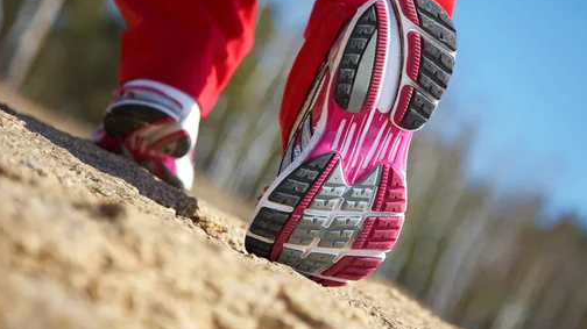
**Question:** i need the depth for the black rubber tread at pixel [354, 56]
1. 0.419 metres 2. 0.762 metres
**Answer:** 2

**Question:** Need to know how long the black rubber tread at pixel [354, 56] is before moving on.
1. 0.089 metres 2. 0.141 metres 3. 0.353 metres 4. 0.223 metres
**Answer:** 1

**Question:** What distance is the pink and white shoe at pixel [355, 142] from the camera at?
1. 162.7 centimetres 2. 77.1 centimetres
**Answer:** 2

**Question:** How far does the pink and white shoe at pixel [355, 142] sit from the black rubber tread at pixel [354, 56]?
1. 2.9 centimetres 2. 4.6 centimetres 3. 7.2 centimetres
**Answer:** 3

